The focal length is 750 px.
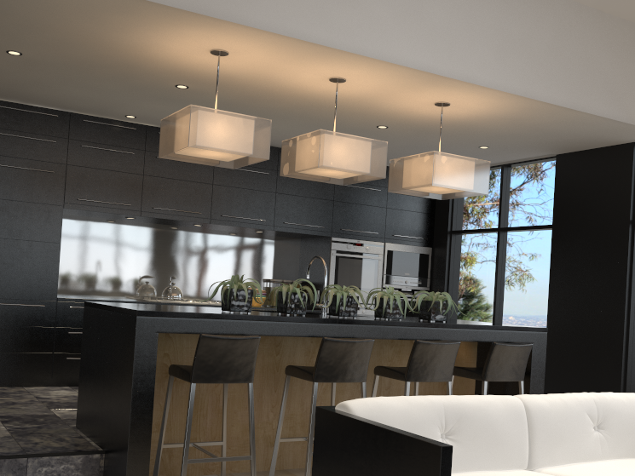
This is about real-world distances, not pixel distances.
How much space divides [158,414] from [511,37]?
3.58 metres

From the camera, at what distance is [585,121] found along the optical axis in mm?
6129

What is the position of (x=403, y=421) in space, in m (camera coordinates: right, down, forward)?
(0.35, 0.75, 3.06)

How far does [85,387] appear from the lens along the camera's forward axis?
482 cm

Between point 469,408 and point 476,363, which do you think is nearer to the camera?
point 469,408

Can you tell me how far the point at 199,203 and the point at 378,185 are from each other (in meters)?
2.20

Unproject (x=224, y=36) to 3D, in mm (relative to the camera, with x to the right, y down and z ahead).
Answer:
(-562, -1218, 4614)

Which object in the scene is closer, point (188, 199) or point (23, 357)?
point (23, 357)

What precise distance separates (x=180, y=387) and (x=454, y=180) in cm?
246

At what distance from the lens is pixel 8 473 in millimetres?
4050

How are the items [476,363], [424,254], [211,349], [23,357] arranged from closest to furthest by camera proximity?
[211,349], [476,363], [23,357], [424,254]

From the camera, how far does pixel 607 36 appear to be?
19.7ft

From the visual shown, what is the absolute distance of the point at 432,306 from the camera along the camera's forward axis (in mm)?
5333

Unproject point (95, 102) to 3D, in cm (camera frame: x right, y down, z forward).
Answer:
(-190, -116, 652)

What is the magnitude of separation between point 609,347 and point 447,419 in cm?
411

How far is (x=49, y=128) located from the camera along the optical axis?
681 cm

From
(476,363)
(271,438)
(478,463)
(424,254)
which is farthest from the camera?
(424,254)

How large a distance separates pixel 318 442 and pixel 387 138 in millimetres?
4592

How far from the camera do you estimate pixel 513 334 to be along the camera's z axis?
17.7 ft

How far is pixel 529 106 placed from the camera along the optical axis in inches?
227

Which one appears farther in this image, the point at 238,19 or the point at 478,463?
the point at 238,19

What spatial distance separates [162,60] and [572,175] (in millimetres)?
4156

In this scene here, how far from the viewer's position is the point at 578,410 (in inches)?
142
